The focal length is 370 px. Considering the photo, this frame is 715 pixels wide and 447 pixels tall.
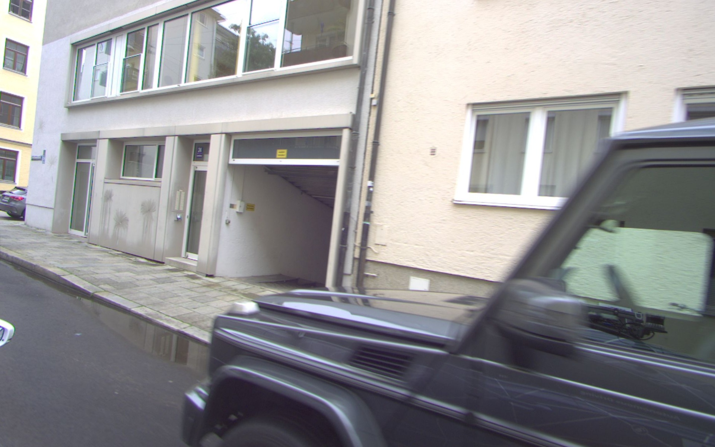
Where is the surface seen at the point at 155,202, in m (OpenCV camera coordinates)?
(-4.84, -0.71, 8.72)

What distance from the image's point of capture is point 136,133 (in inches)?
364

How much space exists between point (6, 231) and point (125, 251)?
4.93m

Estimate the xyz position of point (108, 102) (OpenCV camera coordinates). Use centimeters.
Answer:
(-697, -350, 1022)

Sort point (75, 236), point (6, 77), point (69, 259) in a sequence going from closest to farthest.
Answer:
point (69, 259) < point (75, 236) < point (6, 77)

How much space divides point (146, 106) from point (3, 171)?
70.7ft

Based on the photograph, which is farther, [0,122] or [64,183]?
[0,122]

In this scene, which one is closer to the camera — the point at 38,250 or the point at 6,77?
the point at 38,250

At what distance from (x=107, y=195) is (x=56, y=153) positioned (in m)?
4.03

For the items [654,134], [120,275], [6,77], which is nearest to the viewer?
[654,134]

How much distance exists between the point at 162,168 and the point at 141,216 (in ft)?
4.13

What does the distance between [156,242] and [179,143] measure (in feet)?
7.41

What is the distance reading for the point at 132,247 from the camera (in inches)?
359

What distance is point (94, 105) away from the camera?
10688 millimetres

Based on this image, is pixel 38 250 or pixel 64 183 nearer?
pixel 38 250

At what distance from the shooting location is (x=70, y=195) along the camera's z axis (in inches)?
466

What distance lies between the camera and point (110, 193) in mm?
9761

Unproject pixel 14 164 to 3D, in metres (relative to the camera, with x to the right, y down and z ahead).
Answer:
(-21.81, -4.20, 23.26)

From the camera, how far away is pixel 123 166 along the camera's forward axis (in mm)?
10286

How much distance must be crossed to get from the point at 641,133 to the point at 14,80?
32.2m

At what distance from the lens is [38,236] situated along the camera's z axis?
10637 millimetres

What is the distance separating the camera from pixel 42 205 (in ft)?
40.6

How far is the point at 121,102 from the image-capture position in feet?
32.7
